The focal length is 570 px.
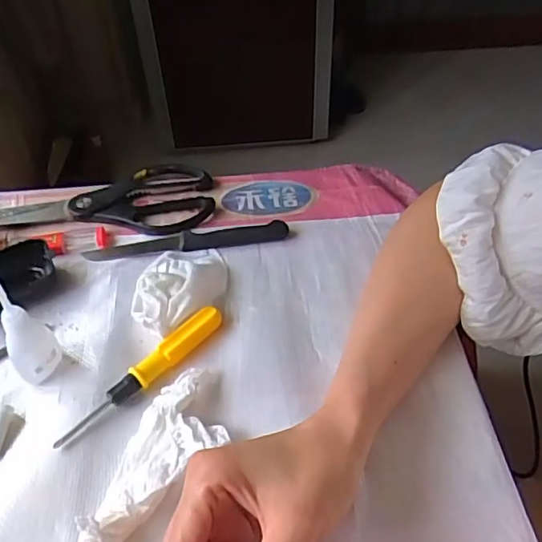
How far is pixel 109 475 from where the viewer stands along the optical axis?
1.182ft

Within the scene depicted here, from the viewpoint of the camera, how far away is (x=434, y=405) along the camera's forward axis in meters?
0.386

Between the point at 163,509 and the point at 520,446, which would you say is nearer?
the point at 163,509

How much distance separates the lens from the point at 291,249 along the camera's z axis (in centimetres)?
50.4

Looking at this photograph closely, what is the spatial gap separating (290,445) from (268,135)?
2676 mm

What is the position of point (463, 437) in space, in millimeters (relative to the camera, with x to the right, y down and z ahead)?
(126, 109, 373)

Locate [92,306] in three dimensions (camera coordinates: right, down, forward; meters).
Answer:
(-0.144, 0.029, 0.459)

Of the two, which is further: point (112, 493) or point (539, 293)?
point (539, 293)

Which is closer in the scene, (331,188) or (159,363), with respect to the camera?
(159,363)

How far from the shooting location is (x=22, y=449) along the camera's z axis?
1.237 ft

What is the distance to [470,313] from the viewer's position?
40.0 centimetres

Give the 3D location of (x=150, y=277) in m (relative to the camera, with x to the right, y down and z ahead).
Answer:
(-0.093, 0.005, 0.438)

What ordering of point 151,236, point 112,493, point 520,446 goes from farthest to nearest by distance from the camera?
point 520,446, point 151,236, point 112,493

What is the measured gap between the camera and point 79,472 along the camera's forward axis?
36.2cm

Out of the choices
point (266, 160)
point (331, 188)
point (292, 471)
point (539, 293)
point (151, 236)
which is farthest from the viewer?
point (266, 160)

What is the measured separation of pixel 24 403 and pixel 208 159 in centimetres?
162.1

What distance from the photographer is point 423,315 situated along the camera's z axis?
0.387 metres

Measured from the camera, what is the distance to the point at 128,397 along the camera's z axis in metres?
0.395

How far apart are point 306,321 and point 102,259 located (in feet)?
0.613

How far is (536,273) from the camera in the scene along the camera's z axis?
37.3cm

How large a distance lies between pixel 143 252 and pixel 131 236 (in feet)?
0.084

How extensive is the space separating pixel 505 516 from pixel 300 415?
0.140 metres

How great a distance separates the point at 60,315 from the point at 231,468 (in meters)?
0.231
